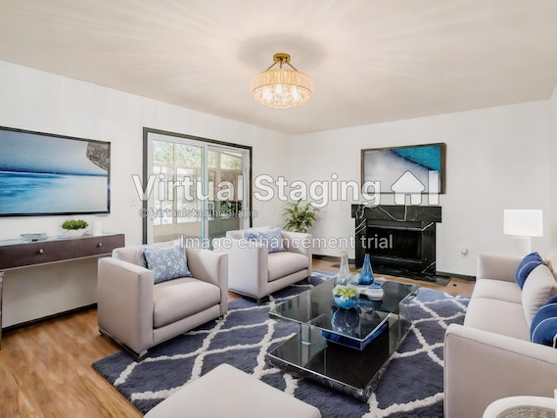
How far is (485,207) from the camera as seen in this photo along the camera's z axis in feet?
14.1

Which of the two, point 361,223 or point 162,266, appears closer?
point 162,266

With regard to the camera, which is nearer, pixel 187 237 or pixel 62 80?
pixel 62 80

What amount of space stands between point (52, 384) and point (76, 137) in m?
2.42

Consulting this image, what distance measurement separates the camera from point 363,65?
2.87 metres

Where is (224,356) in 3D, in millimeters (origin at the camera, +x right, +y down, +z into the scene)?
(-420, 1160, 2391)

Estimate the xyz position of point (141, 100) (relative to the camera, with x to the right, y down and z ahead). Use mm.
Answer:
(-1740, -1384, 3913)

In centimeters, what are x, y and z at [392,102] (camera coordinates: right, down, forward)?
(152, -143, 401)

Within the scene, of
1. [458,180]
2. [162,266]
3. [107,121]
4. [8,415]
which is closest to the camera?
[8,415]

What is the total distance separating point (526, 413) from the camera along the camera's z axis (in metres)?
1.01

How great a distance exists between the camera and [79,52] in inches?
107

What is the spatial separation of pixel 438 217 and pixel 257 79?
11.9 ft

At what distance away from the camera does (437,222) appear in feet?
15.4

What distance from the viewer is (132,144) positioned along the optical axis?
12.6ft

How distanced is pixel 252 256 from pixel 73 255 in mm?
1761

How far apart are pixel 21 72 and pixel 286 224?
4.34 metres

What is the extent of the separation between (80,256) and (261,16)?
2.73 metres

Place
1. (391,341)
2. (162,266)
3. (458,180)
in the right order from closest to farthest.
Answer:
(391,341) < (162,266) < (458,180)

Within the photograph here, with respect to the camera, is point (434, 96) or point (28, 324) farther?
point (434, 96)

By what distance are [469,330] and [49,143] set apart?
12.8ft

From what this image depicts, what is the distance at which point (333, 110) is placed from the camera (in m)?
4.41

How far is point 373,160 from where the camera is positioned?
5243 millimetres

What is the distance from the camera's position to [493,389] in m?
1.29
